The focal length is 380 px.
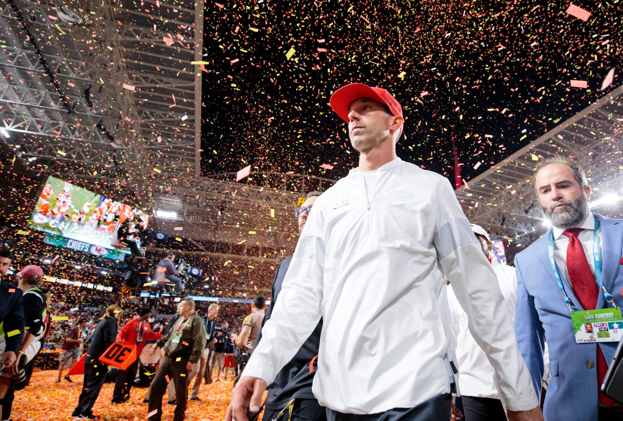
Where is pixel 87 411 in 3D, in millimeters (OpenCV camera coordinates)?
(-3483, 3120, 5954)

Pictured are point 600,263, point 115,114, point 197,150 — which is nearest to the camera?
point 600,263

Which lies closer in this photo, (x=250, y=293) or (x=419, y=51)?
(x=419, y=51)

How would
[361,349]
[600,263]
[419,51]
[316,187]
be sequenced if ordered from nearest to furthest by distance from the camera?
[361,349] → [600,263] → [419,51] → [316,187]

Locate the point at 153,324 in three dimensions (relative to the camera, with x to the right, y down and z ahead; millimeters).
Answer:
(-5687, 4096, 13749)

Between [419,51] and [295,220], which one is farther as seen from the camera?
[295,220]

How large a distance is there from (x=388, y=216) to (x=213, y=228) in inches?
897

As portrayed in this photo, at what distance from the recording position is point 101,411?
6.51m

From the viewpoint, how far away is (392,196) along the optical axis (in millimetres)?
1453

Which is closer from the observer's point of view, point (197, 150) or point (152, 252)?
point (197, 150)

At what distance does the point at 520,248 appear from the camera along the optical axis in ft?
58.7

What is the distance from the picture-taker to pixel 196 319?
19.5 ft

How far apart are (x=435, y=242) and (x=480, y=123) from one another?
1157 cm

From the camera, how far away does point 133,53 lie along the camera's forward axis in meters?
9.67

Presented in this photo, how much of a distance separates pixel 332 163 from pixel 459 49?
930 cm

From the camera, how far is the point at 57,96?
11.6m

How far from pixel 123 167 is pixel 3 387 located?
11.2m

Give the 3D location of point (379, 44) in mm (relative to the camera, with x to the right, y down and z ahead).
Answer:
(1604, -3927, 9051)

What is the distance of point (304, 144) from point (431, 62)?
719cm

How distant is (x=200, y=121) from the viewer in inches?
488

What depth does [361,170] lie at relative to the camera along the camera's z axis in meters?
1.68

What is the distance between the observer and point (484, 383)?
2755mm

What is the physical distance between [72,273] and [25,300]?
2023cm
